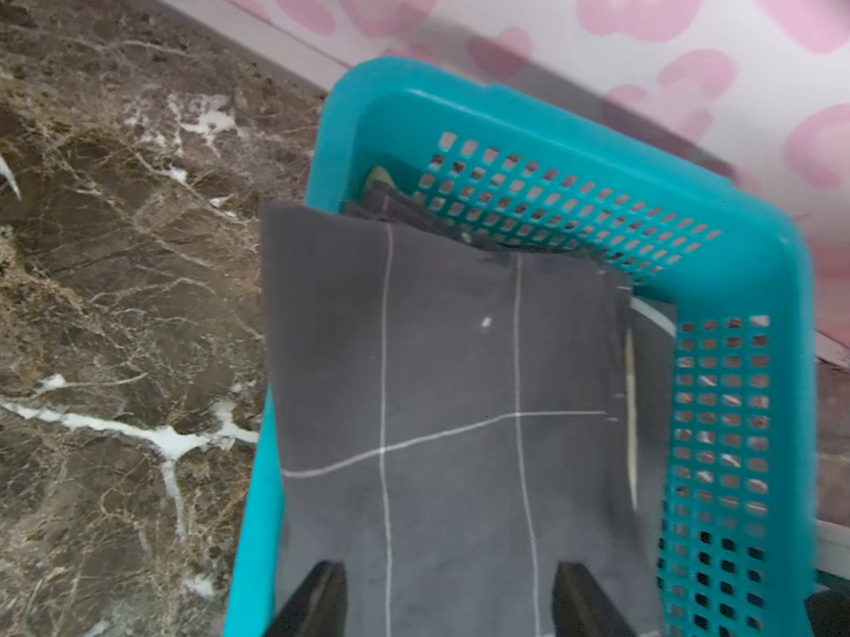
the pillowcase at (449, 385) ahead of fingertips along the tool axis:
9 cm
